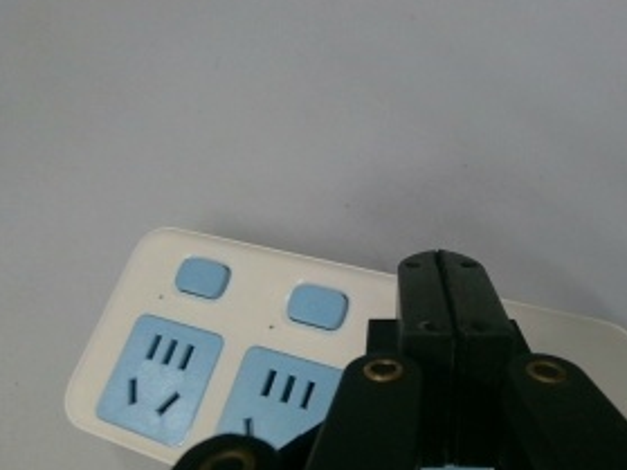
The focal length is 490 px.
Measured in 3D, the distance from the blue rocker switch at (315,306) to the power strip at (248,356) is 2.5cm.
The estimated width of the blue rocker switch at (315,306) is 1.2cm.
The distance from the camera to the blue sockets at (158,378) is 15.0cm.
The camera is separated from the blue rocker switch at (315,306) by 14.8cm.
